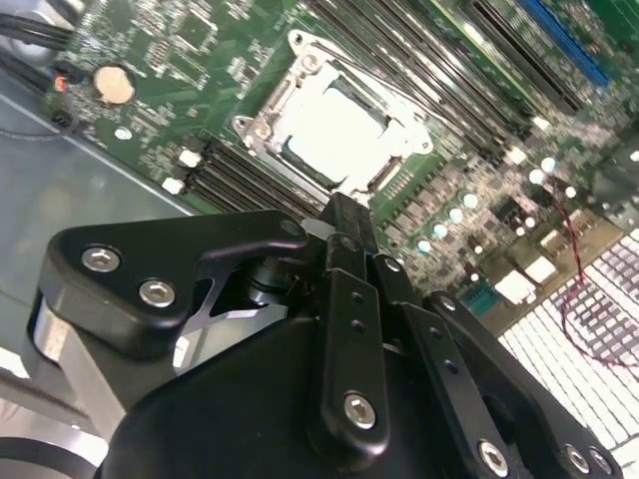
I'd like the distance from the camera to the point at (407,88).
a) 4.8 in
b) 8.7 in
b
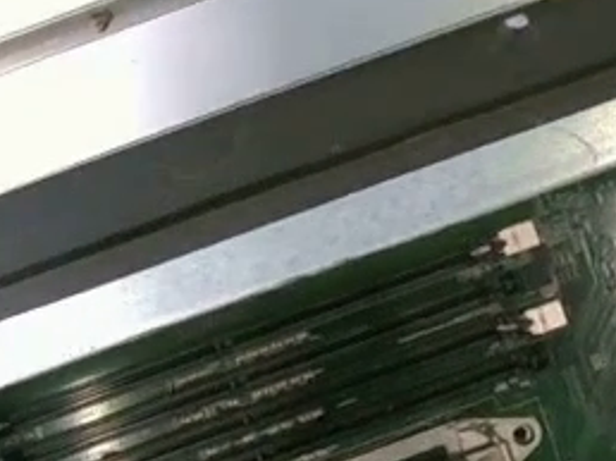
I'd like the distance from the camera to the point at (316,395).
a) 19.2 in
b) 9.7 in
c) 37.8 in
b
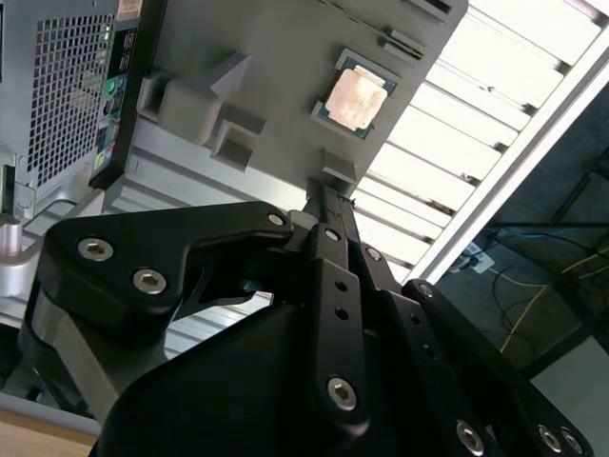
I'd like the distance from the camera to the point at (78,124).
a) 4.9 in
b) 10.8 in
b
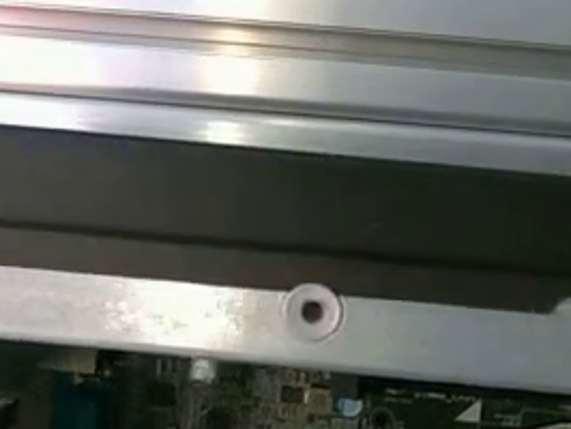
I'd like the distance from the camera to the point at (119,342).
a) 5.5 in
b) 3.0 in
b
